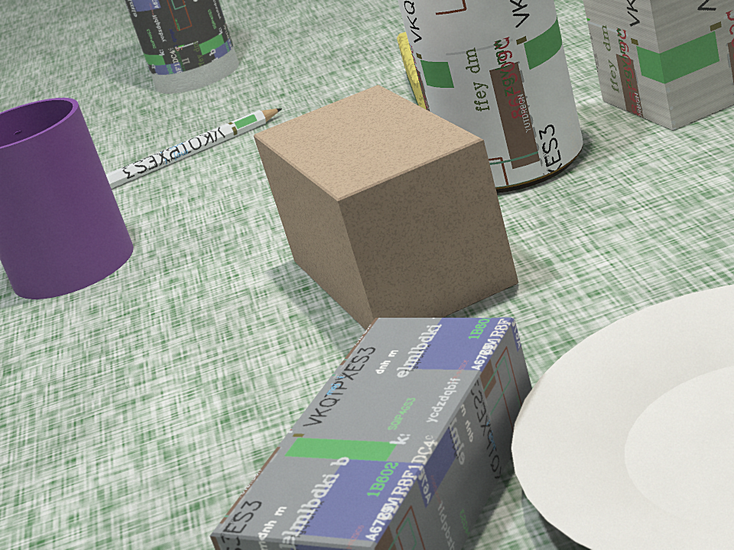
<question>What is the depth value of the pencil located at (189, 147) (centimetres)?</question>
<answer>about 83.3 centimetres</answer>
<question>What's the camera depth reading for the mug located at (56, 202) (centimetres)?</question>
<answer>about 67.7 centimetres</answer>
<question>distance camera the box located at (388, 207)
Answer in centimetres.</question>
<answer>about 53.8 centimetres</answer>
